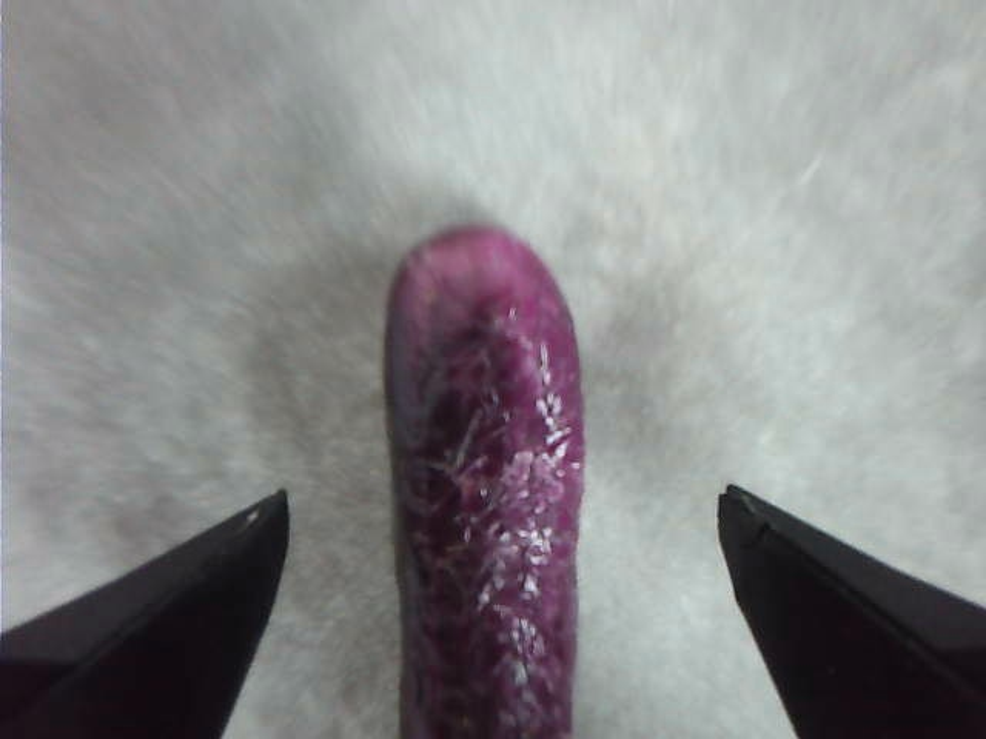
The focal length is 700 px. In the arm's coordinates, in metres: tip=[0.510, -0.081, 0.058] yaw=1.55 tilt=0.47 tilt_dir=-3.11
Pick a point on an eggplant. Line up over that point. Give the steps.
Eggplant: pixel (486, 493)
Going straight down, the gripper lands at: (505, 508)
Error right in the picture ≈ -0.004 m
Error up in the picture ≈ 0.003 m
Picture right, in the arm's axes = (cos(yaw), sin(yaw)) = (cos(1.55), sin(1.55)) = (0.021, 1.000)
Picture up, in the arm's axes = (-sin(yaw), cos(yaw)) = (-1.000, 0.021)
Move = error right × picture right + error up × picture up = -0.004 × (0.021, 1.000) + 0.003 × (-1.000, 0.021) = (-0.003, -0.004) m
Target = tip + move = (0.510, -0.081) + (-0.003, -0.004) = (0.507, -0.085) m
Length of the move = √((-0.003)² + (-0.004)²) = 0.005 m
Lined up already (within 0.02 m)? 0.005 < 0.02, so yes
